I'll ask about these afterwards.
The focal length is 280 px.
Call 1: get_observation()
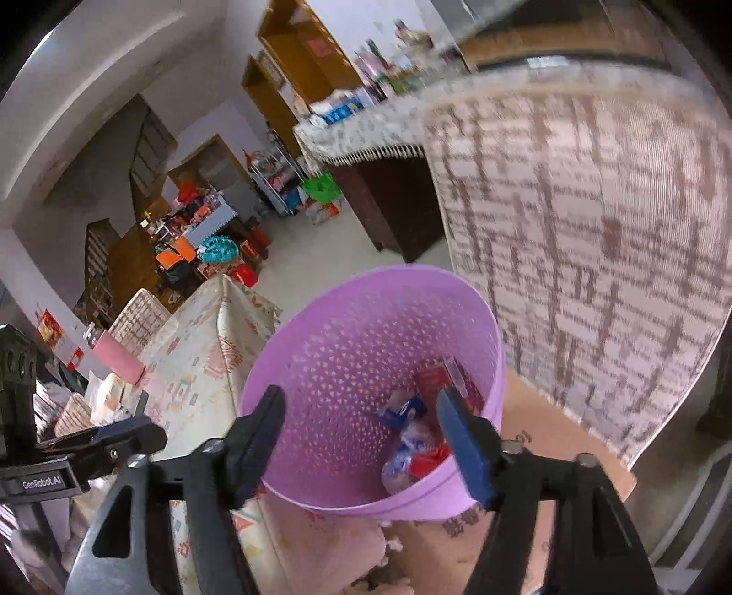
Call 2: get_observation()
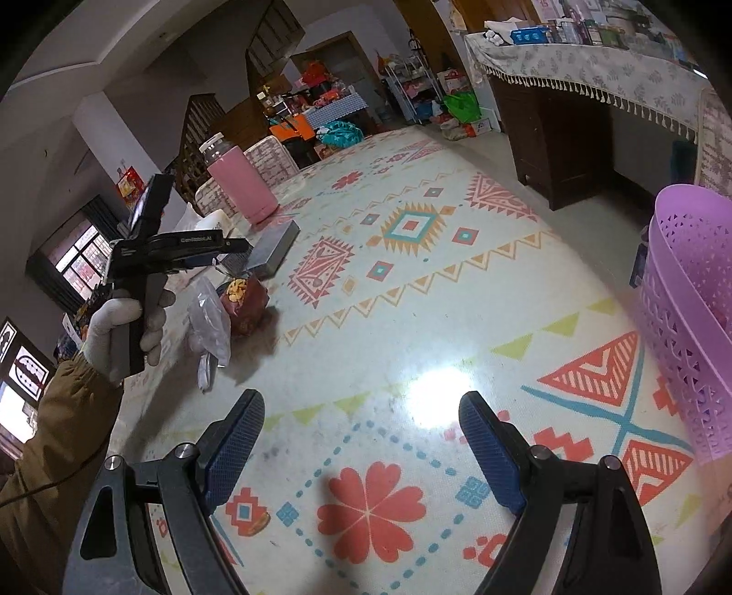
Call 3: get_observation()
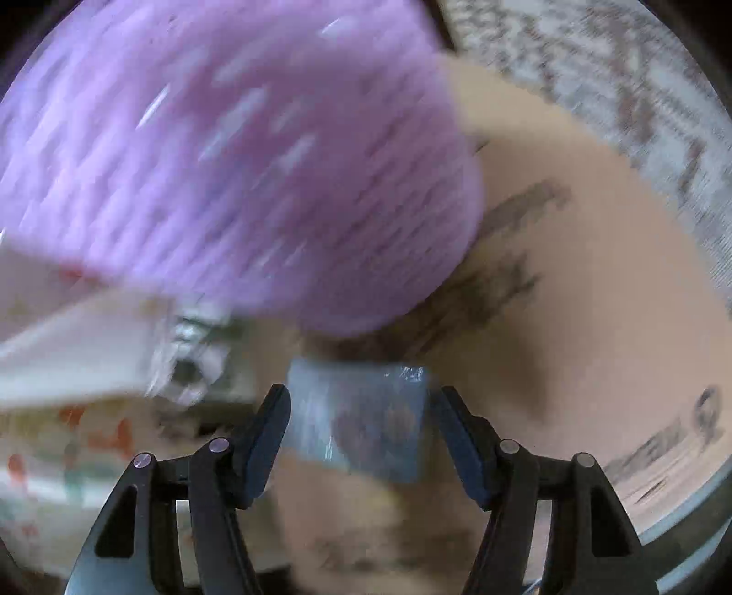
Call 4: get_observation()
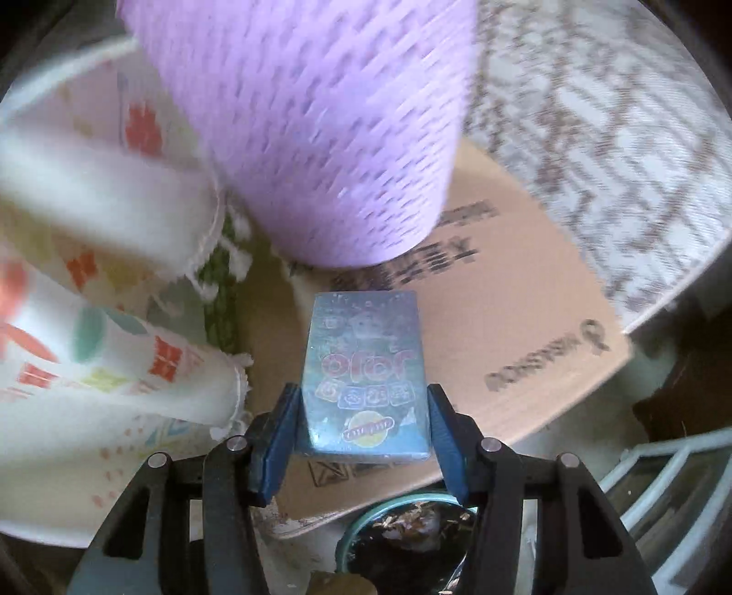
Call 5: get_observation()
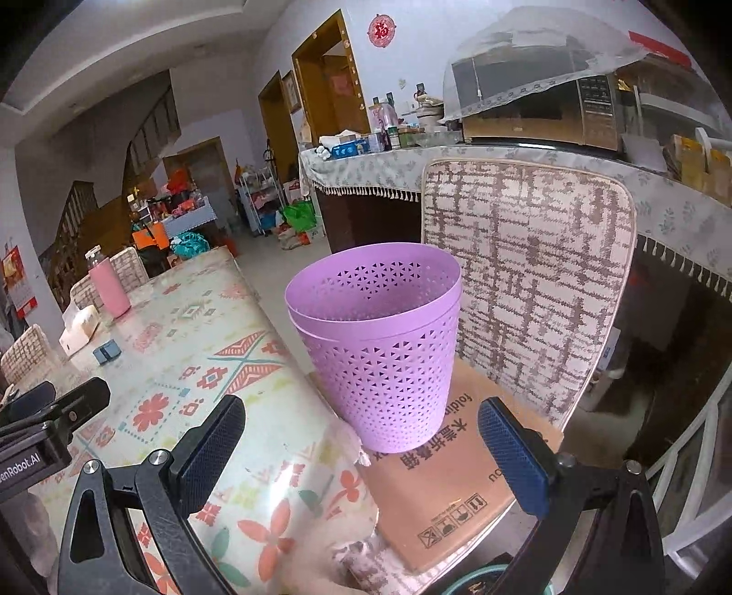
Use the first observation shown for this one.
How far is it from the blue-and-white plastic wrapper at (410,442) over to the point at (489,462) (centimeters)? 22.7 cm
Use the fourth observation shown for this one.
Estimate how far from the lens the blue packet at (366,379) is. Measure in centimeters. 11.3 cm
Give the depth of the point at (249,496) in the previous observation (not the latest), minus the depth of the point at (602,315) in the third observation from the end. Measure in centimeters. -2.9 cm
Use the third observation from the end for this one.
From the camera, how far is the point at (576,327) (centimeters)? 9.4 cm
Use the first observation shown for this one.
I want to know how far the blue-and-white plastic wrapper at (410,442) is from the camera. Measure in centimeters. 27.5 cm
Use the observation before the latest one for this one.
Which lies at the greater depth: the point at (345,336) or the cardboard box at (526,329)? The cardboard box at (526,329)
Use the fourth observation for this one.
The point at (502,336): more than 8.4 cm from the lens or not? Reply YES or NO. YES
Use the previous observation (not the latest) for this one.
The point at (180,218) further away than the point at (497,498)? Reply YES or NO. YES
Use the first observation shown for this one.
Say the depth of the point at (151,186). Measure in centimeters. 335.4 cm
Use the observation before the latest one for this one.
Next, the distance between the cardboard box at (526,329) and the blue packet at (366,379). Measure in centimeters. 12.4 cm
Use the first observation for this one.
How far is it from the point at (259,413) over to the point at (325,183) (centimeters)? 314.1 cm
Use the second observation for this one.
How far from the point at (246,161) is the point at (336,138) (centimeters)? 210.8 cm
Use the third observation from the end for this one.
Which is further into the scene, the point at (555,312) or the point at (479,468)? The point at (555,312)
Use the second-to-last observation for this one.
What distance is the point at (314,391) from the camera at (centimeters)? 11.0 cm
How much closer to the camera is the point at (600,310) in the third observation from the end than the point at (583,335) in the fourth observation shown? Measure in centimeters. 6.8 cm
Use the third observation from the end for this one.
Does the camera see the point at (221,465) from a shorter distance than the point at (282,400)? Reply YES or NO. YES
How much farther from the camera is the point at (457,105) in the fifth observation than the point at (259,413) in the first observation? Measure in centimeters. 58.9 cm
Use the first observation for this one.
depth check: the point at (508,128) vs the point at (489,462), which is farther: The point at (508,128)
